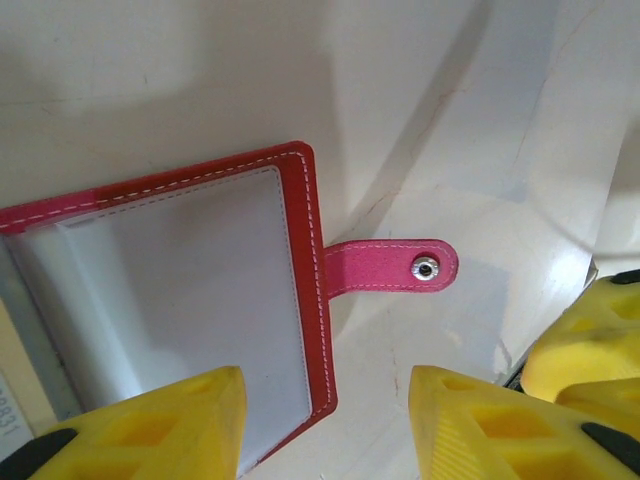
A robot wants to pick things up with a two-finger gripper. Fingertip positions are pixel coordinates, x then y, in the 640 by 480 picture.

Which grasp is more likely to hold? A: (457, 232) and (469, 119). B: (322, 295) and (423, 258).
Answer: B

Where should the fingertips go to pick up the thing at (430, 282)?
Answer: [[378, 307], [379, 206]]

